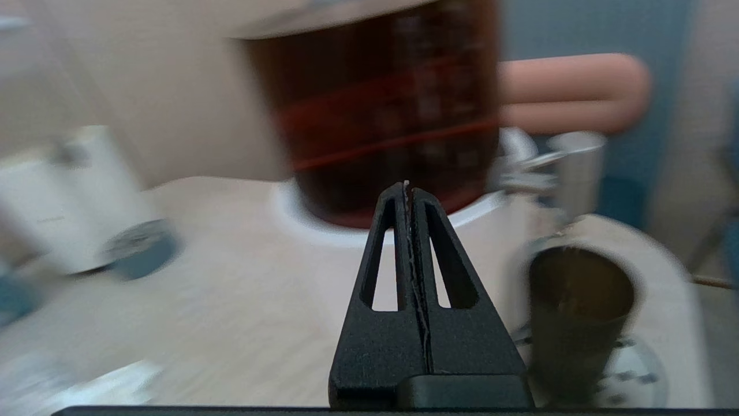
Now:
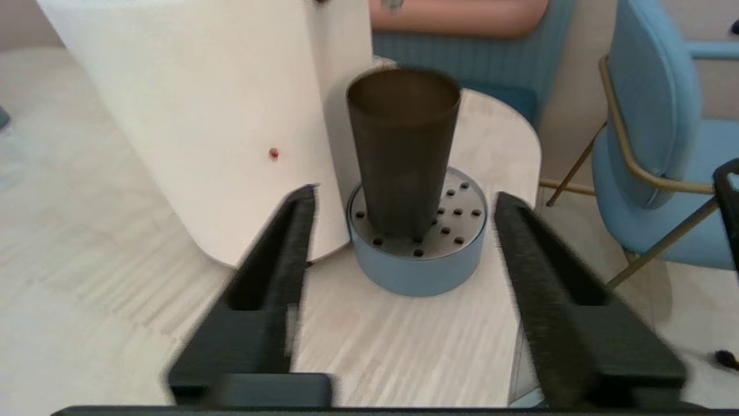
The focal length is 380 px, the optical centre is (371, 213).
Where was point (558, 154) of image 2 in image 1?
[672, 242]
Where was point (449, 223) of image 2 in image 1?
[616, 390]
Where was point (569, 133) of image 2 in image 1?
[684, 220]
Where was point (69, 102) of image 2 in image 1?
[221, 230]
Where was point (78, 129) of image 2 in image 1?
[231, 256]
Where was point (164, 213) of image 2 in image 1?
[318, 346]
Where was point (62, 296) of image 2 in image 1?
out of view
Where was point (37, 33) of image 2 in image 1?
[190, 166]
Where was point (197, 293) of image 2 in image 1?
out of view
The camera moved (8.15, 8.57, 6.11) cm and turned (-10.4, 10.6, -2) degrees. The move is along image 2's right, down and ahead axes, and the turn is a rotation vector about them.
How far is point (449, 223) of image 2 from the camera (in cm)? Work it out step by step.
Same point in image 1: (616, 390)
Lens distortion: small
With the camera's turn undone = (616, 390) rotated by (10.4, -10.6, 2) degrees = (511, 306)
Disparity in y = 306 - 223 = 83 px
Pixels from centre = 306 - 213 = 93 px
Depth = (focal length × move down - pixels from centre × move ahead) / disparity = (380 × 8.57 - 93 × 6.11) / 83 = (3256.6 - 568.23) / 83 = 2688.37 / 83 = 32.4 cm
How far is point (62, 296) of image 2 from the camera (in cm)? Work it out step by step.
Same point in image 1: out of view, so can't triangulate
Depth by eye ≈ 39.6 cm
